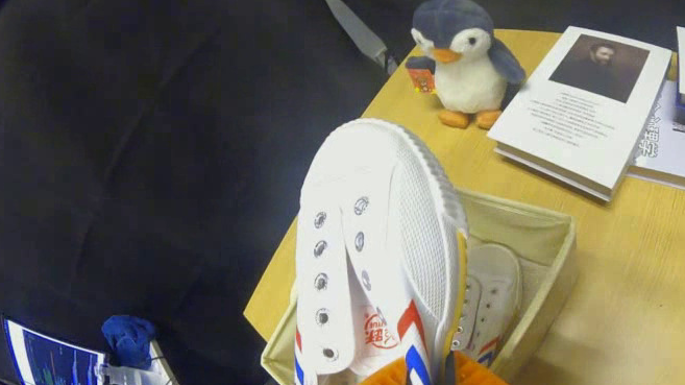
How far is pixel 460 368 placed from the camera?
0.11 m

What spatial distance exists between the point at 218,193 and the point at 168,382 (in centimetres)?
62.3

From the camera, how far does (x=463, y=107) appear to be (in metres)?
0.48

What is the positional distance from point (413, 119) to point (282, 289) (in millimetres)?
435

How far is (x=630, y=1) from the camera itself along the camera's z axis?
0.34 m

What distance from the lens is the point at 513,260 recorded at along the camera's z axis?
33.6cm

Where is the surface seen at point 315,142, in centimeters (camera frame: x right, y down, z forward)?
(-9.1, -18.2, 108.4)

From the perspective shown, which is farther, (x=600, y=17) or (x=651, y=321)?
(x=600, y=17)

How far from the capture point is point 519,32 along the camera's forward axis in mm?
572

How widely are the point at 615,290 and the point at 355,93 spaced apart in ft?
3.35

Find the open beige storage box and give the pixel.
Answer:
[546,244]

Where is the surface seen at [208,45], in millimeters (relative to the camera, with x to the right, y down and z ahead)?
(-380, -438, 779)

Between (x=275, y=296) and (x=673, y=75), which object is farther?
(x=275, y=296)

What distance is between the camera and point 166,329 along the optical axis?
2.900 ft

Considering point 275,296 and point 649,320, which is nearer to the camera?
point 649,320

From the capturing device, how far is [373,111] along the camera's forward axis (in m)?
0.71

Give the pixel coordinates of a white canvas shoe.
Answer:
(369, 249)

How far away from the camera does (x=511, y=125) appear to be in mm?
383

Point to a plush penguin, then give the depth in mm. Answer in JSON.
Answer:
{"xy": [463, 62], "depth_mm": 401}

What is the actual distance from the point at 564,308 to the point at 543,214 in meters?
0.19

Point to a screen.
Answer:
(56, 369)
